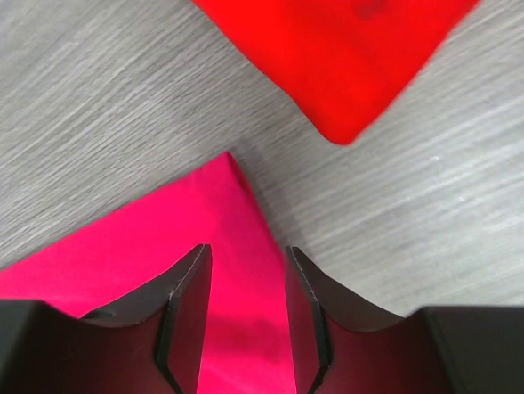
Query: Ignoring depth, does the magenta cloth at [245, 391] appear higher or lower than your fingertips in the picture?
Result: lower
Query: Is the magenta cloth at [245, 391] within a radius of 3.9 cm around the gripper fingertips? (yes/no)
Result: no
